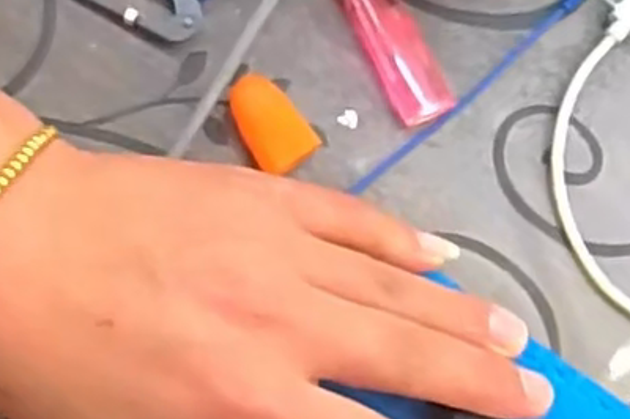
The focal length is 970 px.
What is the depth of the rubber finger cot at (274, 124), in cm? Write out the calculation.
Endpoints: (231, 84), (300, 167)
Actual span: about 3.8 cm
Span in the image = sqrt((300 - 231)^2 + (167 - 84)^2) = 108 px
Depth = focal length * actual span / span in the image = 970 * 3.8 / 108 = 34.1 cm
